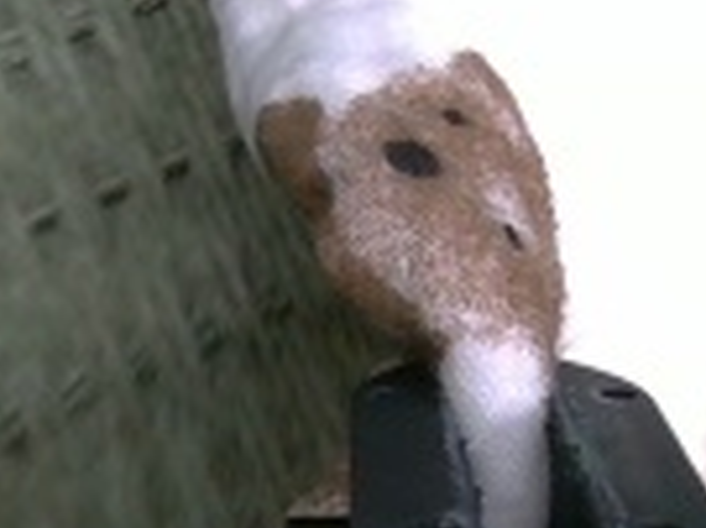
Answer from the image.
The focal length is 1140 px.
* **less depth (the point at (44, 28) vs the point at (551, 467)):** point at (551, 467)
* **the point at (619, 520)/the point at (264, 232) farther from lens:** point at (264, 232)
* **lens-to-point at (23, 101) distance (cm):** 17.0
